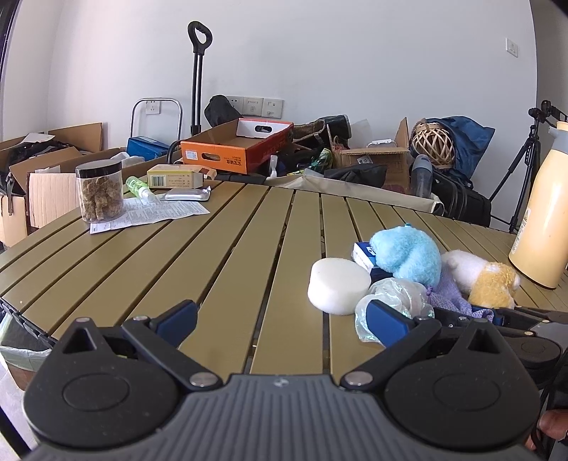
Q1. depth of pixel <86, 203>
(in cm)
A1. approximately 34.8 cm

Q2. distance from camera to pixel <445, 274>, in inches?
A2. approximately 10.6 in

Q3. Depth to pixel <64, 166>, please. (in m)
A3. approximately 0.804 m

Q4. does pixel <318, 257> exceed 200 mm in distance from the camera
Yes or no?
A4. yes

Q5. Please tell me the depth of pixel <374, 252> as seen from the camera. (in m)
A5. approximately 0.311 m

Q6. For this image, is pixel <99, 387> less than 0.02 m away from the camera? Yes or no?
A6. no

